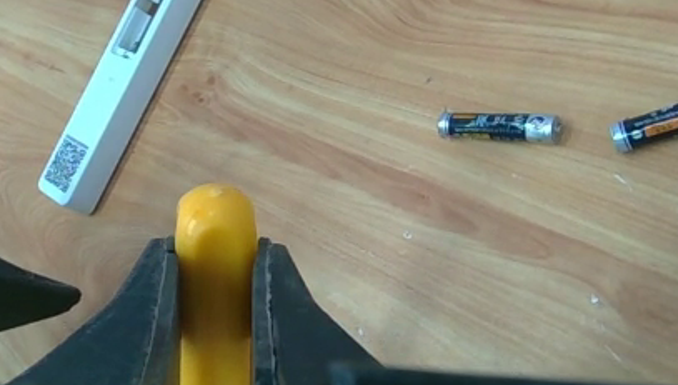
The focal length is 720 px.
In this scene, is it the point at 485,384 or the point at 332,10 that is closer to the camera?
the point at 485,384

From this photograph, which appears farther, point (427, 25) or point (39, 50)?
point (39, 50)

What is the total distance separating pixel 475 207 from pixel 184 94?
0.176 metres

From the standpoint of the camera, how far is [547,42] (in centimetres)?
27.9

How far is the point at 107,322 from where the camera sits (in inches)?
3.72

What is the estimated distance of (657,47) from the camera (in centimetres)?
25.8

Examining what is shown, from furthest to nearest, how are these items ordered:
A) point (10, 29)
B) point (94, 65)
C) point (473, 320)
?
point (10, 29)
point (94, 65)
point (473, 320)

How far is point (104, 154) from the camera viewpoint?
372mm

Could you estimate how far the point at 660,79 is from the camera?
0.254 meters

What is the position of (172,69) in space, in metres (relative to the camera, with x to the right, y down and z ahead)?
(-0.093, -0.068, 0.386)

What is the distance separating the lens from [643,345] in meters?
0.230

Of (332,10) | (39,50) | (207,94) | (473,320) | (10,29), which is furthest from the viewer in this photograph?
(10,29)

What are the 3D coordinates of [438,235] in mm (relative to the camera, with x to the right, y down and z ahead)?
(35, 16, 274)

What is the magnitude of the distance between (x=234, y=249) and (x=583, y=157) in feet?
0.540

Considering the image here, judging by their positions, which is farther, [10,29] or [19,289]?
[10,29]

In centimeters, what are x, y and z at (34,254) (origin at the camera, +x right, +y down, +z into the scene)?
(-17.9, 3.7, 39.8)

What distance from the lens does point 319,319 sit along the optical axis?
3.96 inches

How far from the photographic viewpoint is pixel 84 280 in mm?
367

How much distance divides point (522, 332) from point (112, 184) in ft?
0.759

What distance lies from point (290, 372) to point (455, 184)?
0.670 feet

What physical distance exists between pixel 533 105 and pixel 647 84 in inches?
1.42

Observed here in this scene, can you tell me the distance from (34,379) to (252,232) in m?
0.062

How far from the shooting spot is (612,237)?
0.245m
